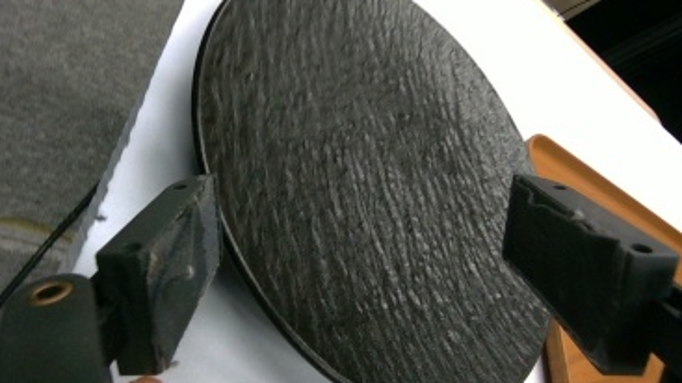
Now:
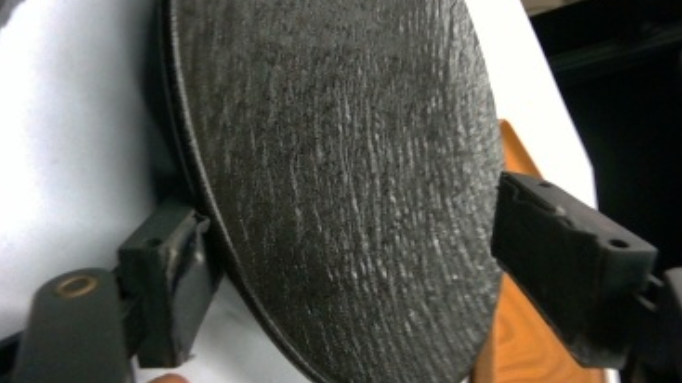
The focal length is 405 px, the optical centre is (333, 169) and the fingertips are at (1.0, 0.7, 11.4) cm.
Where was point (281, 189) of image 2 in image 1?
[305, 247]
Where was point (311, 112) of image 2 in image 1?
[325, 181]
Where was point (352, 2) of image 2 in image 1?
[350, 83]
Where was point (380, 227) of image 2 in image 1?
[408, 262]
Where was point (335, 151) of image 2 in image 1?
[353, 207]
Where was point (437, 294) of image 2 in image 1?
[479, 314]
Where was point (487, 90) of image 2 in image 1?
[506, 115]
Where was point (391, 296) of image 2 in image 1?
[426, 320]
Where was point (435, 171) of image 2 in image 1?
[462, 202]
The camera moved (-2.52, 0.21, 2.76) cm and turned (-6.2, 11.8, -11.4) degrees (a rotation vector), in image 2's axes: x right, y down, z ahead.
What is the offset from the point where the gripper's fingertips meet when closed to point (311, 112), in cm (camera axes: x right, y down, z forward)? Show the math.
In image 1: (325, 181)
Lens distortion: small
Corrected for the turn = (325, 181) rotated by (6.2, -11.8, 11.4) degrees = (242, 127)
Parallax in x = 242 - 311 = -69 px
Pixels from centre = 242 - 333 = -91 px
Depth = (focal length * move right - pixels from centre * move ahead) / parallax = (405 * (-2.52) - (-91) * 2.76) / (-69) = (-1020.6 - (-251.16)) / (-69) = -769.44 / (-69) = 11.2 cm
Right of the camera = (x - centre x) * depth / focal length = (311 - 333) * 11.2 / 405 = -0.6 cm
Down from the camera = (y - centre y) * depth / focal length = (112 - 169) * 11.2 / 405 = -1.6 cm
From the fingertips = (right, down, depth) - fingertips = (-0.6, -1.6, 11.2) - (1.0, 0.7, 11.4) = (-1.6, -2.3, -0.2) cm
Between the fingers? no
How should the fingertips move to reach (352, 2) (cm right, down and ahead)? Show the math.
In image 1: (350, 83)
Lens distortion: small
Corrected for the turn = (350, 83) rotated by (6.2, -11.8, 11.4) degrees = (288, 32)
Parallax in x = 288 - 352 = -64 px
Pixels from centre = 288 - 333 = -45 px
Depth = (focal length * move right - pixels from centre * move ahead) / parallax = (405 * (-2.52) - (-45) * 2.76) / (-64) = (-1020.6 - (-124.2)) / (-64) = -896.4 / (-64) = 14.0 cm
Right of the camera = (x - centre x) * depth / focal length = (352 - 333) * 14.0 / 405 = 0.7 cm
Down from the camera = (y - centre y) * depth / focal length = (2 - 169) * 14.0 / 405 = -5.8 cm
From the fingertips = (right, down, depth) - fingertips = (0.7, -5.8, 14.0) - (1.0, 0.7, 11.4) = (-0.3, -6.5, 2.6) cm
Between the fingers? no
